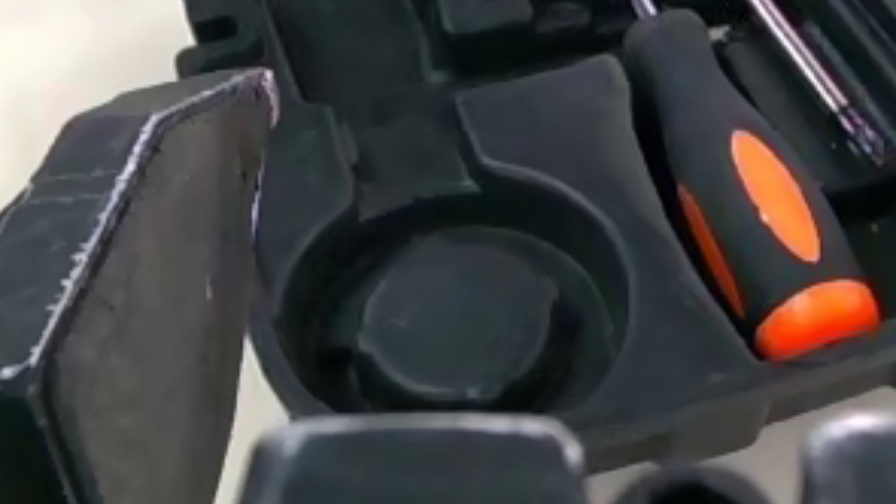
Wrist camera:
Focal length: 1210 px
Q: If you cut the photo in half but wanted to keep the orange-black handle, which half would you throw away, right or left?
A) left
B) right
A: A) left
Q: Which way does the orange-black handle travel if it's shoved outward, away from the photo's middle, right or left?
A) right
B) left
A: A) right
